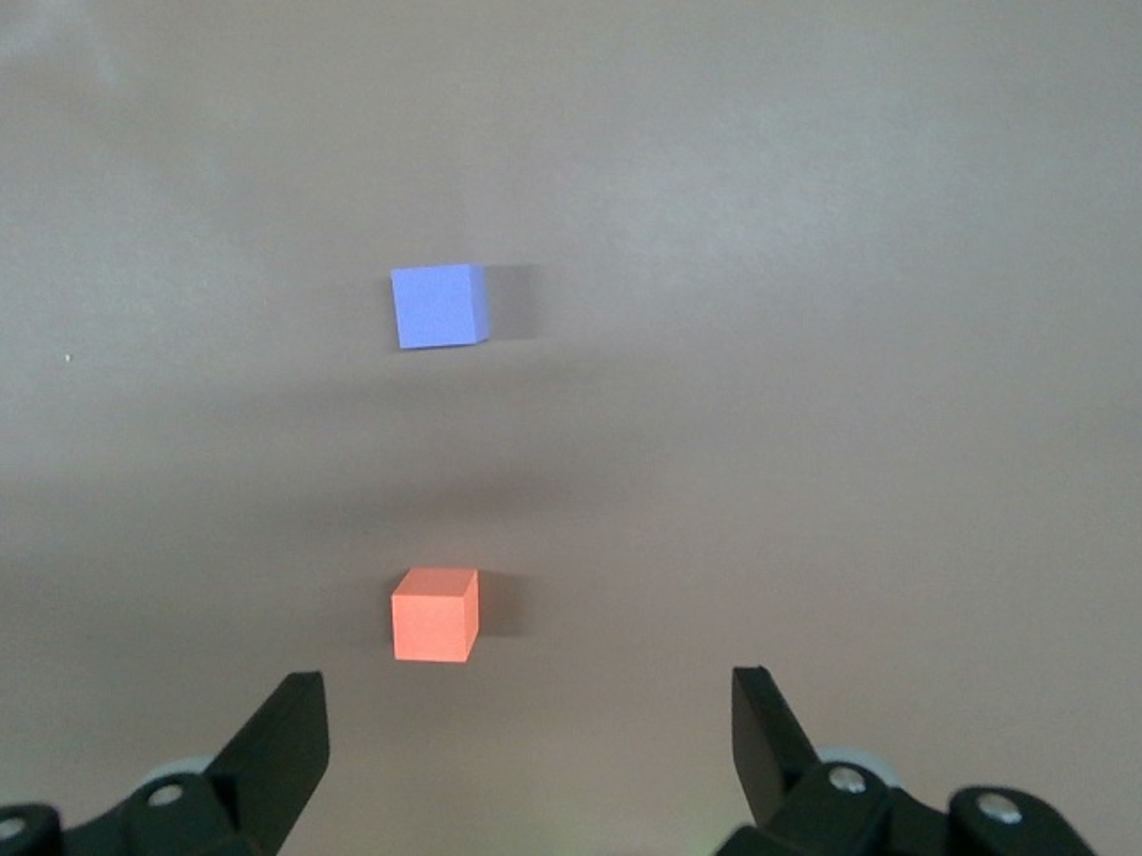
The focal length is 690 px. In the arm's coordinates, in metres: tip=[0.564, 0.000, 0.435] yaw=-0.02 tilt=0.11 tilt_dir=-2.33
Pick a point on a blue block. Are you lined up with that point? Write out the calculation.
Blue block: at (441, 302)
Going straight down, the gripper lands at: (596, 400)
Error right in the picture ≈ -0.114 m
Error up in the picture ≈ 0.084 m
Picture right, in the arm's axes = (cos(yaw), sin(yaw)) = (cos(-0.02), sin(-0.02)) = (1.000, -0.020)
Picture up, in the arm's axes = (-sin(yaw), cos(yaw)) = (0.020, 1.000)
Move = error right * picture right + error up * picture up = -0.114 * (1.000, -0.020) + 0.084 * (0.020, 1.000) = (-0.112, 0.086) m
Target = tip + move = (0.564, 0.000) + (-0.112, 0.086) = (0.452, 0.086) m
Distance to move = sqrt((-0.112)^2 + 0.086^2) = 0.141 m
Lined up (within 0.02 m)? 0.141 >= 0.02, so no
